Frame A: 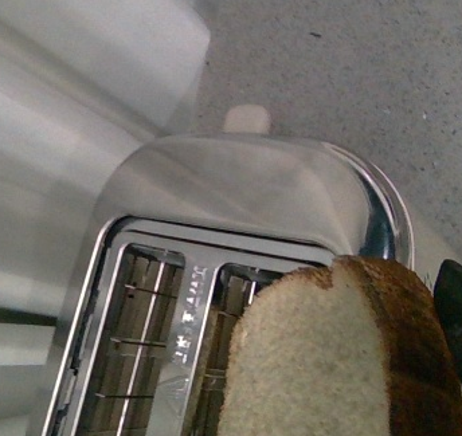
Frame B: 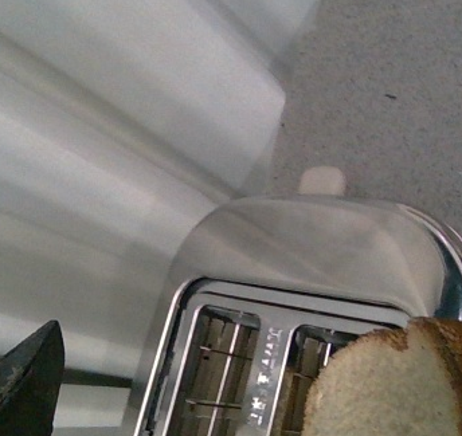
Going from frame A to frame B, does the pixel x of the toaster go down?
no
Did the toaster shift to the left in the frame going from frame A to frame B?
no
